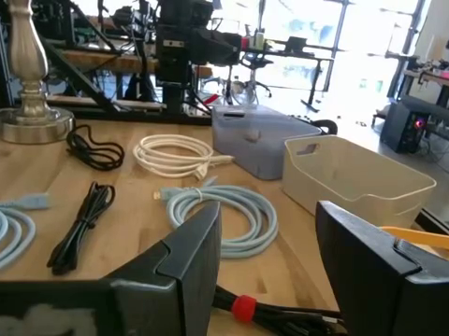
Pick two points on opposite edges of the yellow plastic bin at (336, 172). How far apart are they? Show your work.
Physical span ≈ 20.1 cm
Edges: (284, 168), (429, 193)
Span in the image = sqrt((429 - 284)^2 + (193 - 168)^2) = 147 px
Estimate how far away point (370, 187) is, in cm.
50.0
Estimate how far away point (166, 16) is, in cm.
56.2
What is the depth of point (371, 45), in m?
4.333
